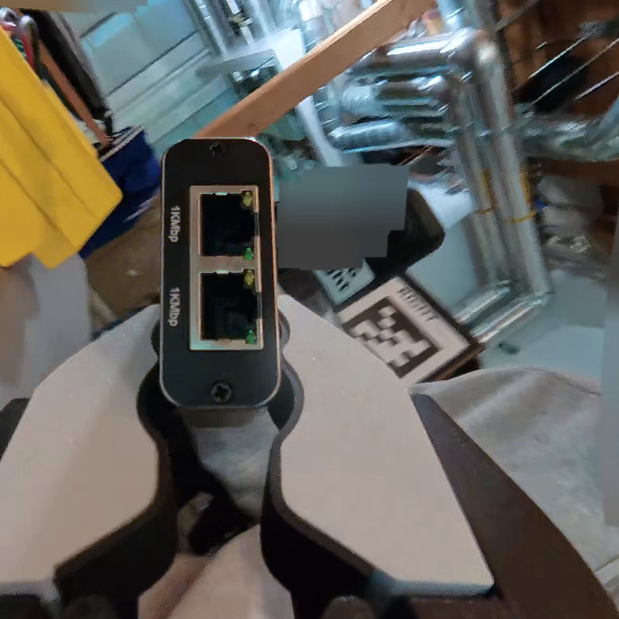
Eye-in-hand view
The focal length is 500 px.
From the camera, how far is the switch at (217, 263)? The depth is 9.2 centimetres.
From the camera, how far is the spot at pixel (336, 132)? The depth is 436.6 centimetres.
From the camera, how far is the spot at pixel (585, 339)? The depth is 321.6 centimetres.
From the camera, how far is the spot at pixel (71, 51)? The depth is 145.5 centimetres.
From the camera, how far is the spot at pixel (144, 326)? The depth is 10.9 centimetres.
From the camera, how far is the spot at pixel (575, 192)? The depth is 348.5 centimetres.
